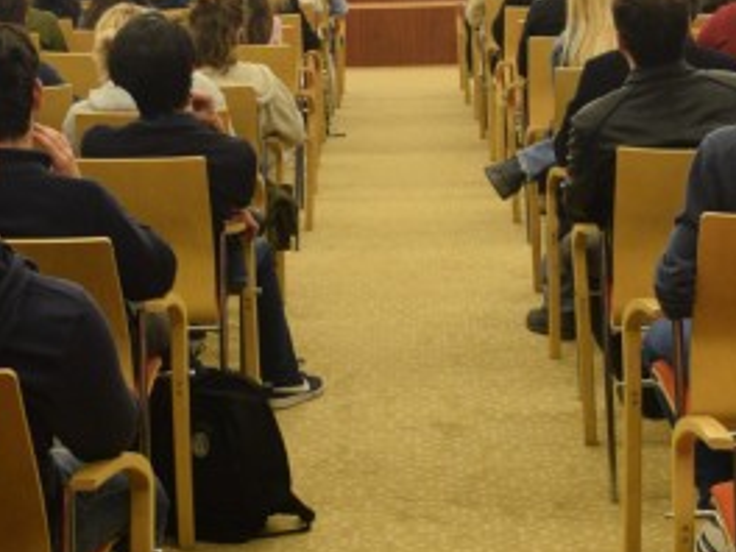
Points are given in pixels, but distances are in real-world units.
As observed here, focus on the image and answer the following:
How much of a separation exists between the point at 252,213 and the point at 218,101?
708 millimetres

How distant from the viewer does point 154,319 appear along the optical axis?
178 inches

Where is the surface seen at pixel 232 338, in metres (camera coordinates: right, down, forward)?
(-0.44, 0.20, 6.95)

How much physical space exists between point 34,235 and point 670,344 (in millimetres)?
1315

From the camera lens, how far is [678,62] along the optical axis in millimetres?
5203

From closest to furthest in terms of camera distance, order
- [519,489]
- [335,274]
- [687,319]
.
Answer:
[687,319]
[519,489]
[335,274]

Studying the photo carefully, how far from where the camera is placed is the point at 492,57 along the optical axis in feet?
35.4

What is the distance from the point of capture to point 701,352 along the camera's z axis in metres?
3.96

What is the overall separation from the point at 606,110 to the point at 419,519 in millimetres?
1095

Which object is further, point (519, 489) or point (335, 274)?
point (335, 274)

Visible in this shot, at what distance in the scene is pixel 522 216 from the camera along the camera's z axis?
908 centimetres

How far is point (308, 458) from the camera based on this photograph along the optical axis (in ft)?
18.4

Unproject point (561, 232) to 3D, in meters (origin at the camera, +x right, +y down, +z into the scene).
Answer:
(0.56, -0.12, 6.13)

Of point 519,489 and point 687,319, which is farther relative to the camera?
point 519,489

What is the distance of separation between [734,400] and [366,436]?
6.45 ft

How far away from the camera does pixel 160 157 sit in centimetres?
534

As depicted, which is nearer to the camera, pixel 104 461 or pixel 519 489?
pixel 104 461

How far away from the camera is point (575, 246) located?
5.29 m

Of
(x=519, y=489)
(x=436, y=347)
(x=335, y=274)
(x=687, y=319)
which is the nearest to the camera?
(x=687, y=319)

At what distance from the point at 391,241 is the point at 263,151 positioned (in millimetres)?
1882

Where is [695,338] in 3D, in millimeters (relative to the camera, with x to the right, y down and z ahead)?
(608, 117, 3953)

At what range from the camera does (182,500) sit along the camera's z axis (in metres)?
4.82

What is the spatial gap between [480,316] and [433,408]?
125 centimetres
